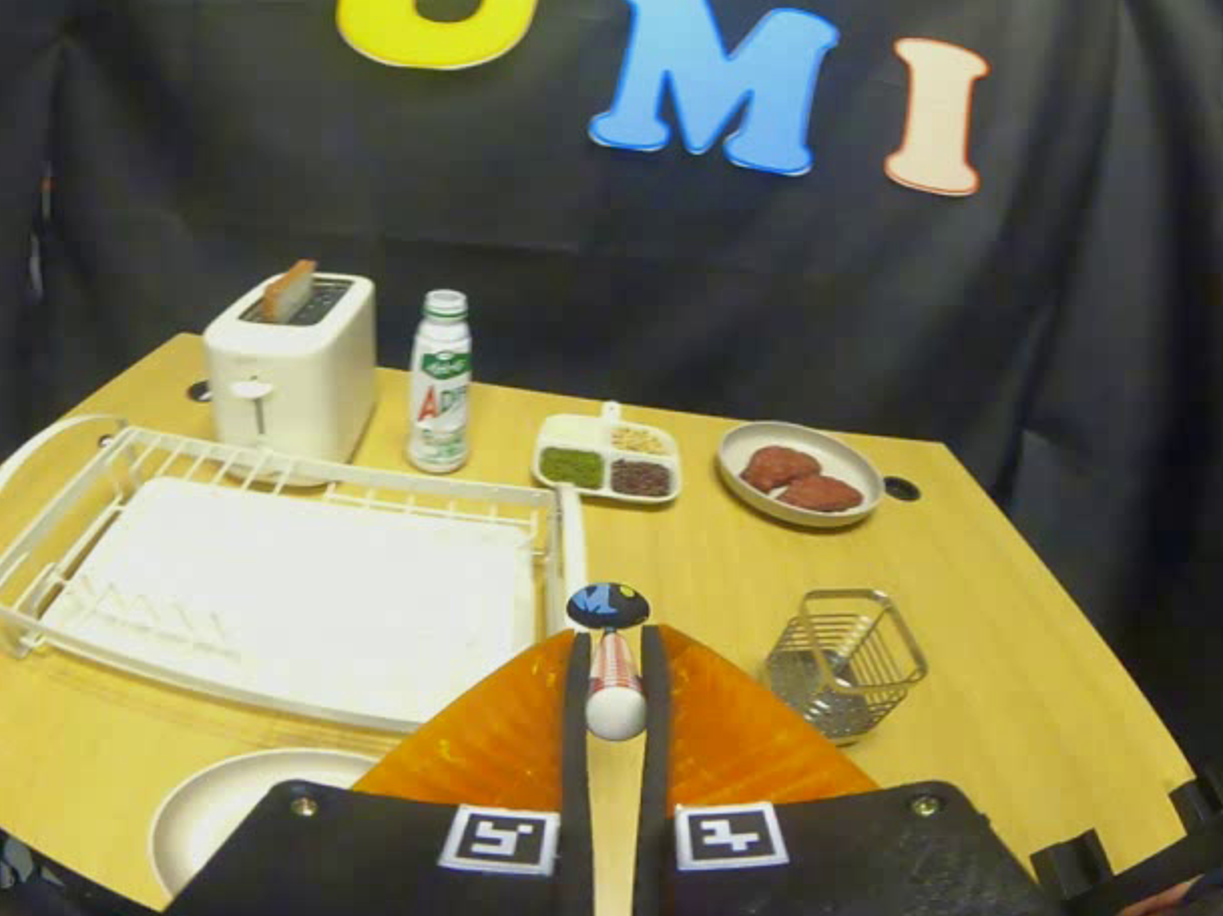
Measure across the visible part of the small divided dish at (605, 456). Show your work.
Physical size ≈ 15.3 cm
Edge pixels: (537, 441), (678, 461)
Size in the image = sqrt((678 - 537)^2 + (461 - 441)^2) = 142 px
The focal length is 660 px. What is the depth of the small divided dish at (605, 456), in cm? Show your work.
Depth = focal length * physical size / size in the image = 660 * 15.3 / 142 = 71.1 cm
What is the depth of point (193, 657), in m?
0.318
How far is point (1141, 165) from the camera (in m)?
0.817
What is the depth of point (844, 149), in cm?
88.8
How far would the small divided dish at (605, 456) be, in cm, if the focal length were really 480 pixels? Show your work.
Depth = focal length * physical size / size in the image = 480 * 15.3 / 142 = 51.7 cm
